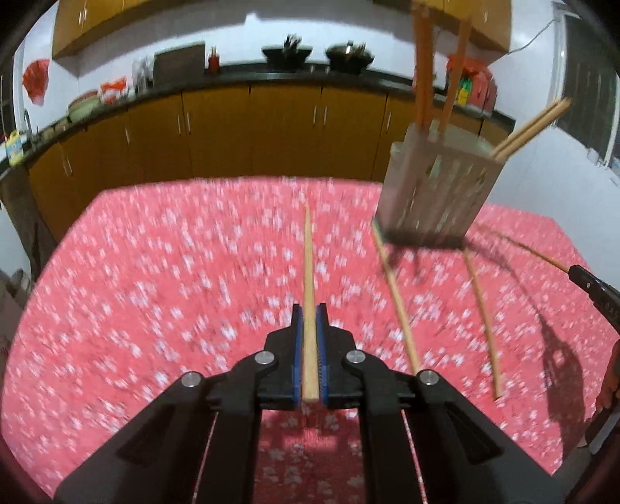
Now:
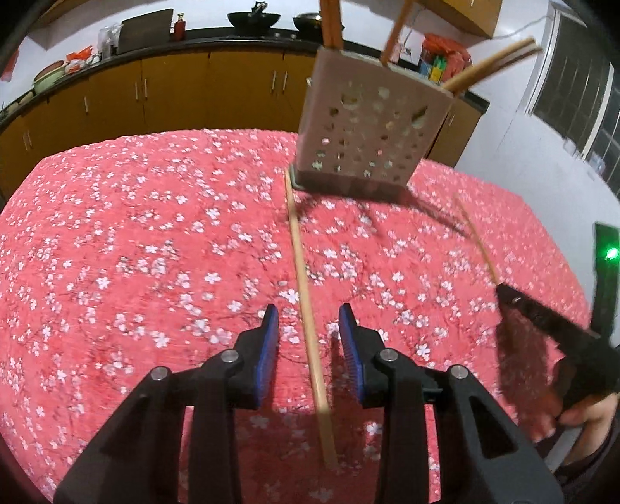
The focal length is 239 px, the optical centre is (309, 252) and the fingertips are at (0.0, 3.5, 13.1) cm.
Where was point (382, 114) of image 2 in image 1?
[454, 181]
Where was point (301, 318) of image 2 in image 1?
[406, 352]
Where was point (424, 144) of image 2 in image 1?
[481, 200]
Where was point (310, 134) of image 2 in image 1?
[399, 200]
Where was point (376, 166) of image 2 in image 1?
[445, 221]
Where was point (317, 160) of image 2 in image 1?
[401, 220]
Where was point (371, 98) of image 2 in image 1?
[447, 170]
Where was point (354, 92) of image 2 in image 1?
[435, 167]
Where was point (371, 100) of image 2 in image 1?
[447, 171]
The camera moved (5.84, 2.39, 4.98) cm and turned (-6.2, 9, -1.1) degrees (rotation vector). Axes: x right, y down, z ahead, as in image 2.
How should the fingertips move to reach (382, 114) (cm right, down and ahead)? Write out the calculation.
Match in image 1: (454, 181)
Lens distortion: too large to triangulate
Depth by eye ≈ 17.6 cm
Right of the camera ≈ 6.4 cm
Down from the camera ≈ -12.1 cm
Offset = (right, down, depth) − fingertips = (6.4, -12.1, 17.6) − (0.0, 3.5, 13.1) = (6.4, -15.6, 4.5) cm
Would the fingertips close on that exact spot? no
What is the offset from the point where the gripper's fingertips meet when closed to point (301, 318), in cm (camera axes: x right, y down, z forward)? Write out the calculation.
Match in image 1: (406, 352)
Lens distortion: too large to triangulate
Depth by eye ≈ 15.1 cm
Right of the camera = (x − centre x) × depth / focal length = (301 − 309) × 15.1 / 239 = -0.5 cm
Down from the camera = (y − centre y) × depth / focal length = (318 − 252) × 15.1 / 239 = 4.2 cm
Offset = (right, down, depth) − fingertips = (-0.5, 4.2, 15.1) − (0.0, 3.5, 13.1) = (-0.5, 0.7, 2.0) cm
Would the fingertips close on that exact spot? no
